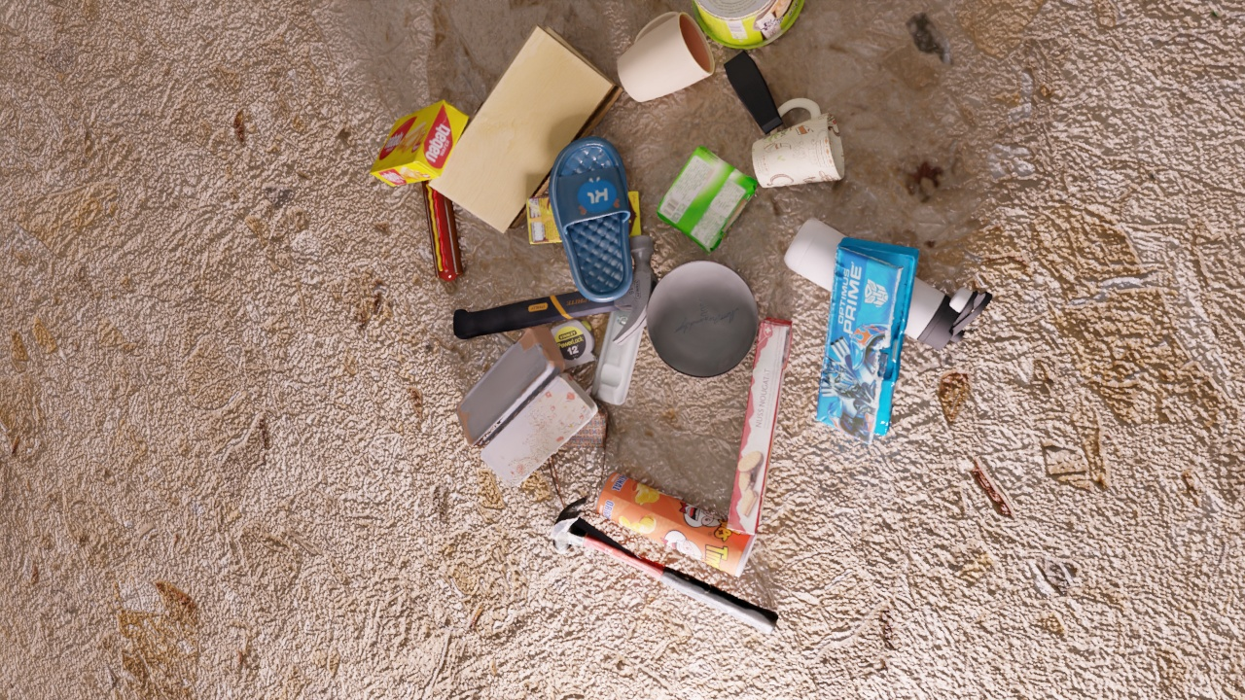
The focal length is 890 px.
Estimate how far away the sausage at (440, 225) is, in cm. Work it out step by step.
Opposite edges: (427, 183), (444, 280)
Real size parallel to the image plane ≈ 14.2 cm
Apparent size = √((444 - 427)² + (280 - 183)²) = 98 px
Depth = focal length × real size / apparent size = 890 × 14.2 / 98 = 129.0 cm
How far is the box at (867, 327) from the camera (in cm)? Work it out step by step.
Opposite edges: (879, 242), (847, 434)
Real size parallel to the image plane ≈ 23.1 cm
Apparent size = √((879 - 847)² + (434 - 242)²) = 195 px
Depth = focal length × real size / apparent size = 890 × 23.1 / 195 = 105.4 cm
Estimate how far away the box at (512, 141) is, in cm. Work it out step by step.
Opposite edges: (580, 54), (470, 213)
Real size parallel to the image plane ≈ 25.9 cm
Apparent size = √((580 - 470)² + (213 - 54)²) = 193 px
Depth = focal length × real size / apparent size = 890 × 25.9 / 193 = 119.4 cm
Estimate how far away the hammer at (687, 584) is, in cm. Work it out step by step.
Opposite edges: (554, 523), (776, 613)
Real size parallel to the image plane ≈ 32.2 cm
Apparent size = √((776 - 554)² + (613 - 523)²) = 240 px
Depth = focal length × real size / apparent size = 890 × 32.2 / 240 = 119.4 cm
